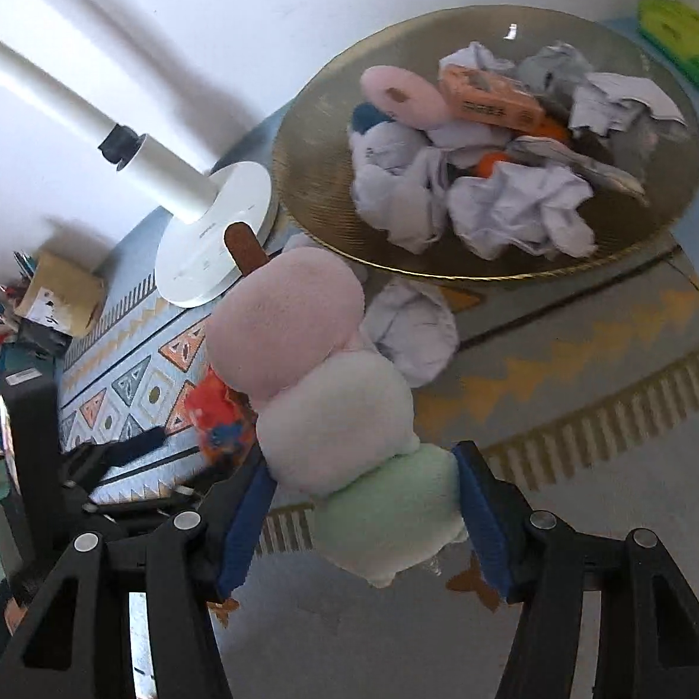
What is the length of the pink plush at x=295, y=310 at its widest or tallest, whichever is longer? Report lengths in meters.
about 0.054 meters
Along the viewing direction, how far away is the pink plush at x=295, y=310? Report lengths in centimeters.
about 10.7 centimeters
